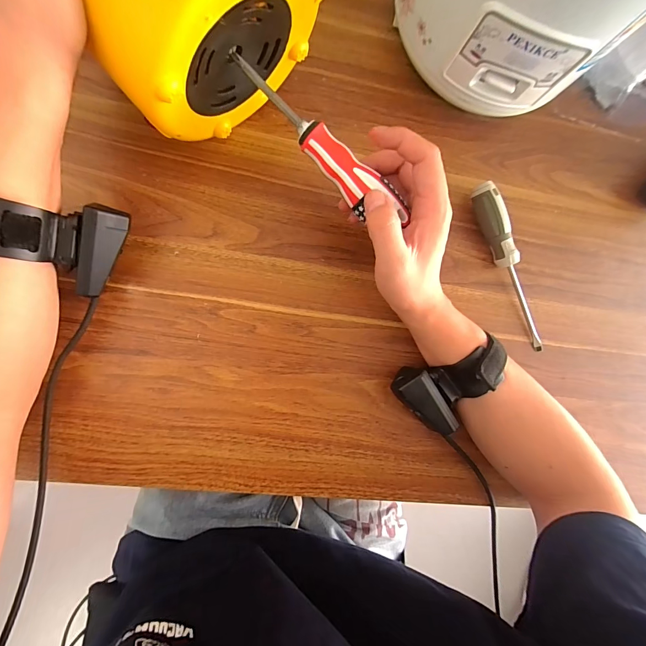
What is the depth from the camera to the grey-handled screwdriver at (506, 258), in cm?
34.7
